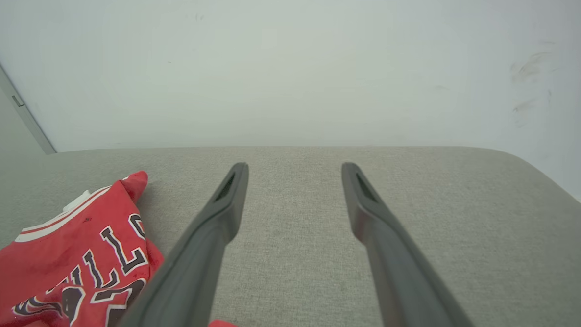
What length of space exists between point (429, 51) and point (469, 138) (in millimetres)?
252

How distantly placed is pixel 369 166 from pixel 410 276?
348mm

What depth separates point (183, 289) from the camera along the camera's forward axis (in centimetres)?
6.0

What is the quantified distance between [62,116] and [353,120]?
88.0cm

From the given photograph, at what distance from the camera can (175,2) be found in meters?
0.511

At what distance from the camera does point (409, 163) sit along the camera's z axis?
40.1cm

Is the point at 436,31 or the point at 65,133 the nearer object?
the point at 436,31

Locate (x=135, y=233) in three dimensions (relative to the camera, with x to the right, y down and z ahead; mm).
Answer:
(-164, 74, 254)

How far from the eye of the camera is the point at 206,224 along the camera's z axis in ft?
0.253

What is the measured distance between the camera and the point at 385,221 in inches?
3.00

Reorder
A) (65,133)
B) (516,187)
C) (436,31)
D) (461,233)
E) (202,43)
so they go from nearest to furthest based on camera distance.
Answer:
(461,233) < (516,187) < (436,31) < (202,43) < (65,133)

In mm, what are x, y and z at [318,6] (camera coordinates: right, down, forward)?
(58, -325, 481)

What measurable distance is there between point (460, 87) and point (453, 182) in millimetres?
308

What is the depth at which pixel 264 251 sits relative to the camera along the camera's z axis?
0.882 feet

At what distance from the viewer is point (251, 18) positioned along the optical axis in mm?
509

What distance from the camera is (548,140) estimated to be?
0.569 meters

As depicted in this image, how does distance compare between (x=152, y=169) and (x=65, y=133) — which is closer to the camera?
(x=152, y=169)

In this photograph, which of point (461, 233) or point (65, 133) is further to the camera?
point (65, 133)

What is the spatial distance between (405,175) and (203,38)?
52.0cm

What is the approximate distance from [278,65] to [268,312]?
0.496 m

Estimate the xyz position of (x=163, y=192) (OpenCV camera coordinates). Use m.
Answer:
(-0.197, 0.045, 0.371)

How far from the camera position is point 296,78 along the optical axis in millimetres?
565

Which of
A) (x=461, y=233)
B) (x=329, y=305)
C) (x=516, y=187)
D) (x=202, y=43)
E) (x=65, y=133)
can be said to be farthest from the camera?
(x=65, y=133)
